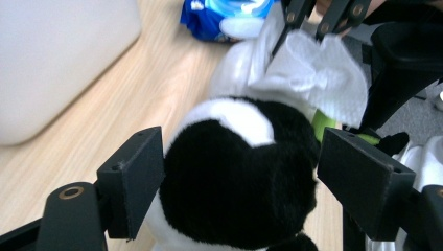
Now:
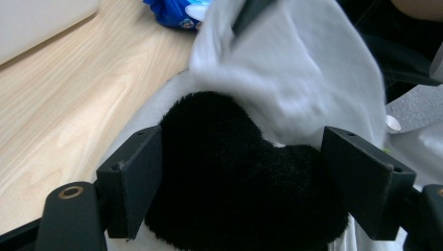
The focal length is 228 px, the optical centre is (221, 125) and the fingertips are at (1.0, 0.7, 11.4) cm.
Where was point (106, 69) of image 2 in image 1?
[153, 93]
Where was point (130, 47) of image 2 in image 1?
[171, 68]
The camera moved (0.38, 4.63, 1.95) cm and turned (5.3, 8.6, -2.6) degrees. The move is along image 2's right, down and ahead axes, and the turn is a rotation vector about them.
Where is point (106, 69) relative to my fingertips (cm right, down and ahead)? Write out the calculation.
In image 1: (153, 93)
Lens distortion: small
Without the rotation = (153, 93) rotated by (-5.3, -8.6, 2.6) degrees = (116, 109)
Disparity in y = 109 - 69 = 40 px
Pixels from centre = 109 - 125 = -16 px
Depth = (focal length * move down - pixels from centre * move ahead) / disparity = (228 * 4.63 - (-16) * 1.95) / 40 = (1055.64 - (-31.2)) / 40 = 1086.84 / 40 = 27.2 cm
Right of the camera ~ -13.9 cm
Down from the camera ~ -6.8 cm
Offset = (right, down, depth) - fingertips = (-13.9, -6.8, 27.2) - (1.0, 0.7, 11.4) = (-14.9, -7.5, 15.8) cm
If I closed now, would that point be between the fingertips? no
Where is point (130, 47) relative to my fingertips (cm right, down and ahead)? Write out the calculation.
In image 1: (171, 68)
Lens distortion: small
Without the rotation = (171, 68) rotated by (-5.3, -8.6, 2.6) degrees = (137, 85)
Disparity in y = 85 - 47 = 38 px
Pixels from centre = 85 - 125 = -40 px
Depth = (focal length * move down - pixels from centre * move ahead) / disparity = (228 * 4.63 - (-40) * 1.95) / 38 = (1055.64 - (-78)) / 38 = 1133.64 / 38 = 29.8 cm
Right of the camera ~ -12.0 cm
Down from the camera ~ -10.3 cm
Offset = (right, down, depth) - fingertips = (-12.0, -10.3, 29.8) - (1.0, 0.7, 11.4) = (-13.0, -11.0, 18.4) cm
If I closed now, would that point be between the fingertips? no
